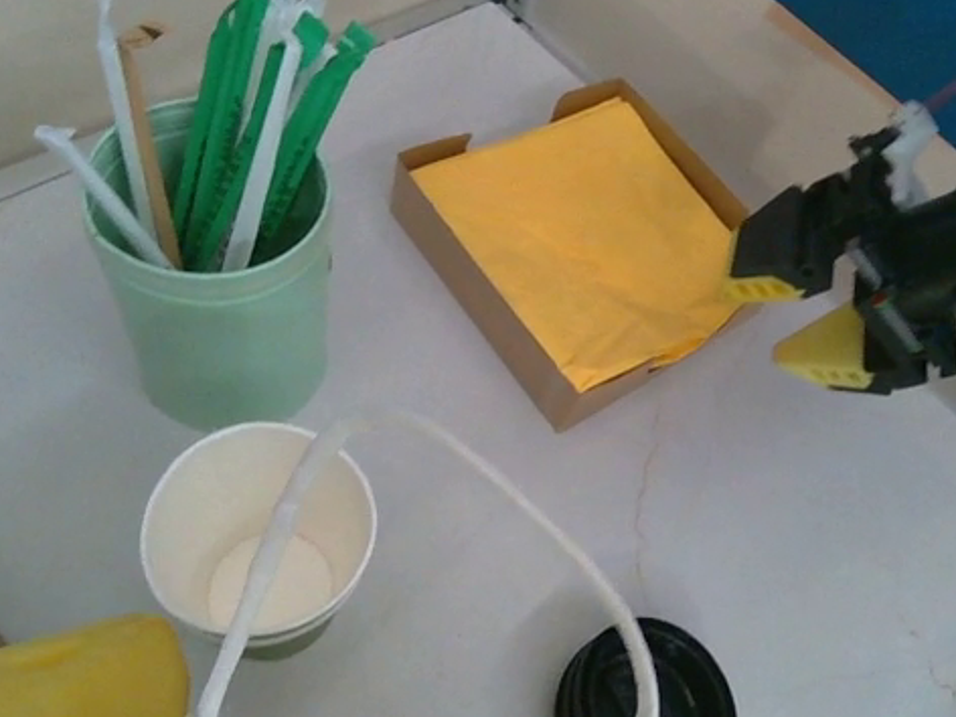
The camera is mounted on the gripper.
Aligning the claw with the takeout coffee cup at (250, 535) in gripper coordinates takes 0.166 m to the left and 0.186 m down.
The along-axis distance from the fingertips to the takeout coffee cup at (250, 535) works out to 0.255 m.
